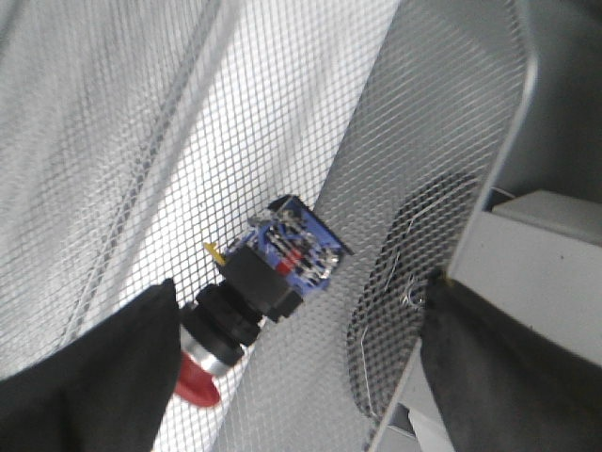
[INFO] depth to the surface at 294,144: 0.276 metres
[INFO] the surface at 266,129 depth: 0.274 metres
[INFO] the surface at 45,412 z distance from camera: 0.061 metres
[INFO] measured depth of the surface at 235,64: 0.272 metres
[INFO] depth reading for the surface at 352,150: 0.279 metres
[INFO] camera range to the surface at 337,171: 0.278 metres
